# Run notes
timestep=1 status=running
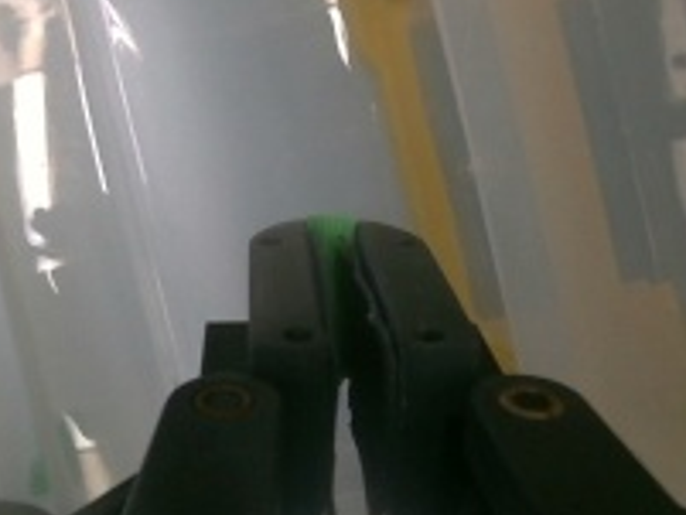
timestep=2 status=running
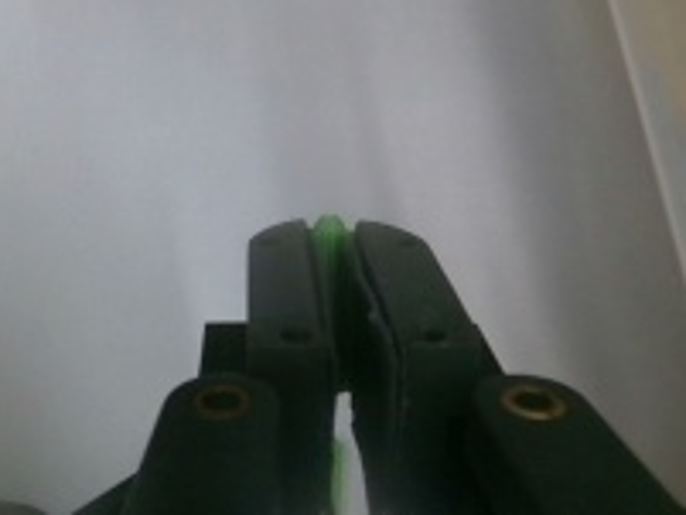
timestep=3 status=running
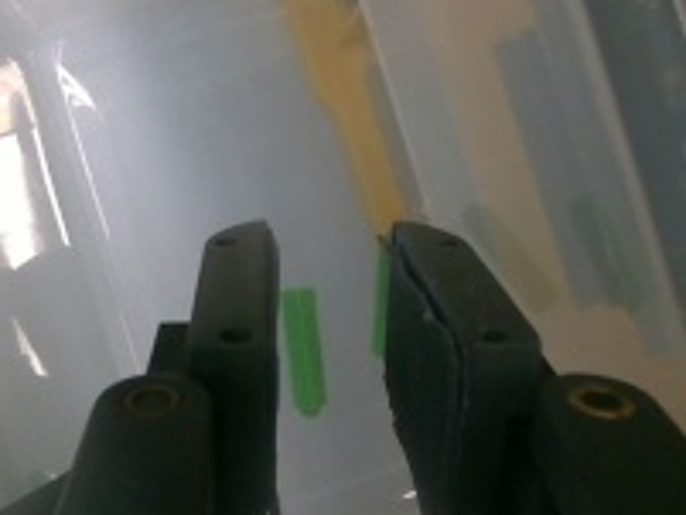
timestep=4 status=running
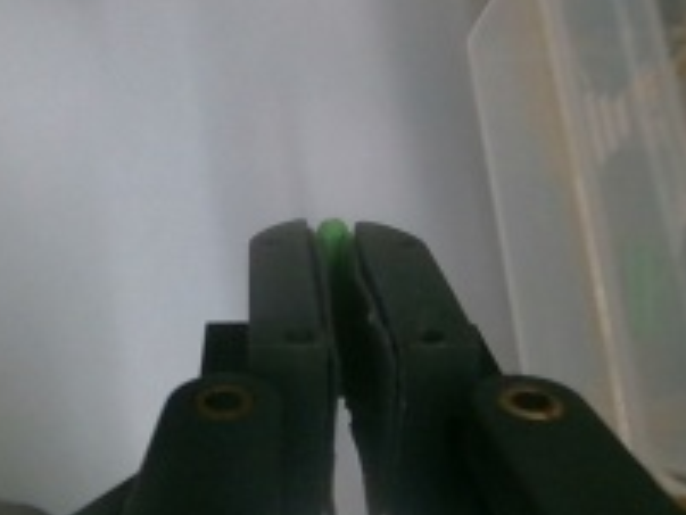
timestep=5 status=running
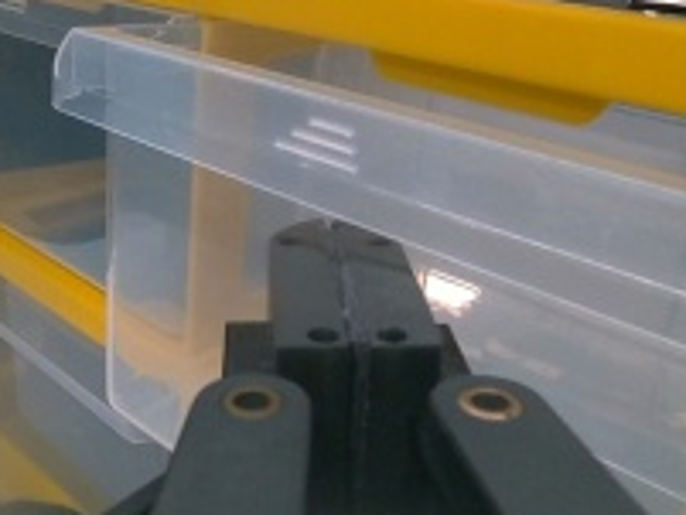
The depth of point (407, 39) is 0.12 m.
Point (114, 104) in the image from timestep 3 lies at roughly 0.26 m from the camera.
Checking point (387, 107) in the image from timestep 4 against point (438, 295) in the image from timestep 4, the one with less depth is point (438, 295) in the image from timestep 4.
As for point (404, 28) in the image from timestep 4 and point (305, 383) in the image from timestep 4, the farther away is point (404, 28) in the image from timestep 4.
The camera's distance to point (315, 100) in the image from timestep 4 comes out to 0.32 m.
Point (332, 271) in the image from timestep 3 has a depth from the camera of 0.27 m.
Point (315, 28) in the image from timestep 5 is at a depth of 0.13 m.
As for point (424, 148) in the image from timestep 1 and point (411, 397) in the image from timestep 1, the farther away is point (424, 148) in the image from timestep 1.
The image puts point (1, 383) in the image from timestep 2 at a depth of 0.24 m.
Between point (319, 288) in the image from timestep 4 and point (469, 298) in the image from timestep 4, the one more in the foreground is point (319, 288) in the image from timestep 4.
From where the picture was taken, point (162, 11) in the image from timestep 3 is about 0.26 m away.
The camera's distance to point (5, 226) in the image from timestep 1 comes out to 0.25 m.
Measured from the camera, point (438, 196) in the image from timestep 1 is 0.25 m away.
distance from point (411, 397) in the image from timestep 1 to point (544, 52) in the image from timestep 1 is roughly 0.10 m
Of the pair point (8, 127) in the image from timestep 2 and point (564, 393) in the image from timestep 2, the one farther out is point (8, 127) in the image from timestep 2.
